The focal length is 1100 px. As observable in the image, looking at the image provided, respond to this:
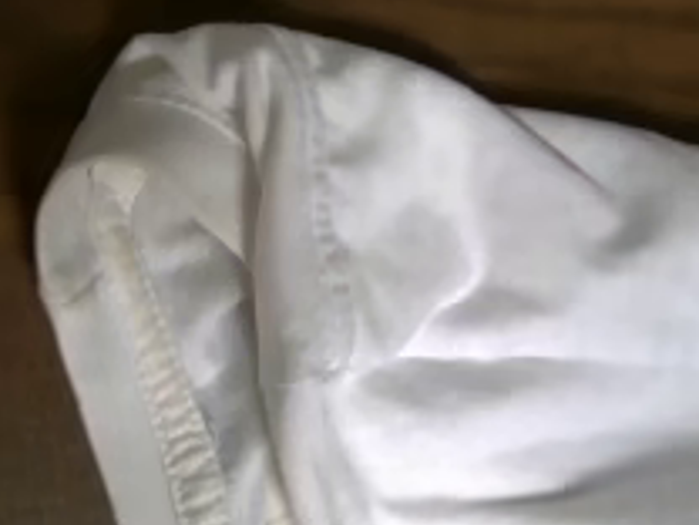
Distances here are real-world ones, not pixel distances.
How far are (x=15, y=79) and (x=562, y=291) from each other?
4.36 inches

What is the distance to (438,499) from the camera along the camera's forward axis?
21.9 centimetres

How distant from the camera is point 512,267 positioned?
21.6 cm

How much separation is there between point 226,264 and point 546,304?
0.061 meters

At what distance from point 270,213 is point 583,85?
0.285 feet

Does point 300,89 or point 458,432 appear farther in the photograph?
point 458,432

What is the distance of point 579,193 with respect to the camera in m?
0.219

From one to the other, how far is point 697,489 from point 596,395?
28 mm

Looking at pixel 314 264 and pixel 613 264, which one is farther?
pixel 613 264

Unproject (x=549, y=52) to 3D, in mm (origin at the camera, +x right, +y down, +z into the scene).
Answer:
(40, -43, 244)

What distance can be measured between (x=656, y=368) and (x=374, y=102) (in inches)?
3.16

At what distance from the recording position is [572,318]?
0.221 meters

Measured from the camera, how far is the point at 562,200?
8.57 inches

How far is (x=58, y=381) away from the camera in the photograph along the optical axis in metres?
0.202

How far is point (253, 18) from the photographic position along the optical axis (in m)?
0.219

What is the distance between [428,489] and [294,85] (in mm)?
82

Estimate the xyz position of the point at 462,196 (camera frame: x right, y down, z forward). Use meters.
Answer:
(0.020, -0.012, 0.211)

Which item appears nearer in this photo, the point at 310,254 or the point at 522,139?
the point at 310,254

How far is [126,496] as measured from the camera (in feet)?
0.667

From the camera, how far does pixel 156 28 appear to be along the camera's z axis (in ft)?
0.693

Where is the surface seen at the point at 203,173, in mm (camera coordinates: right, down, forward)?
(-26, -16, 195)
